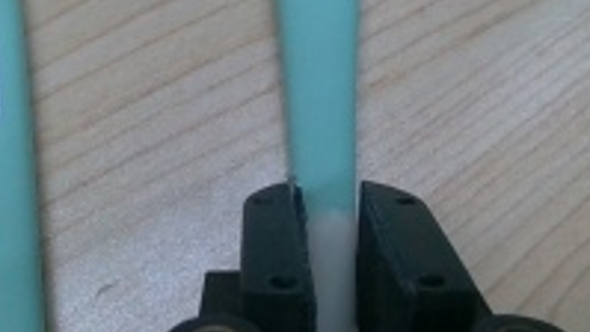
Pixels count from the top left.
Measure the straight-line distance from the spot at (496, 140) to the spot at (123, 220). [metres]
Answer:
0.07
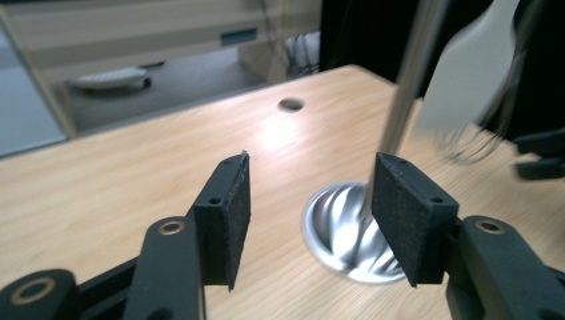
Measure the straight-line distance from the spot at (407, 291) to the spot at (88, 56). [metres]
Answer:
1.44
